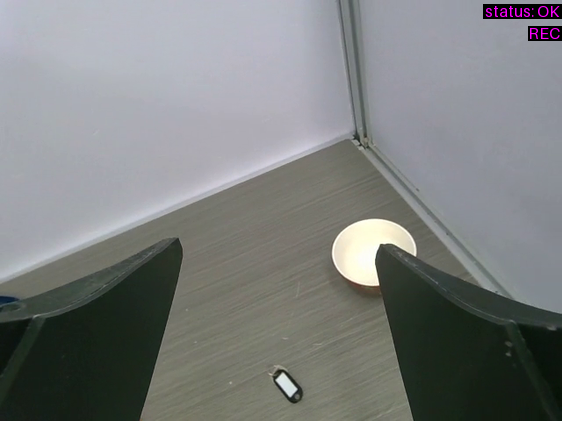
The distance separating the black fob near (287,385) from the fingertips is 36.2 cm.
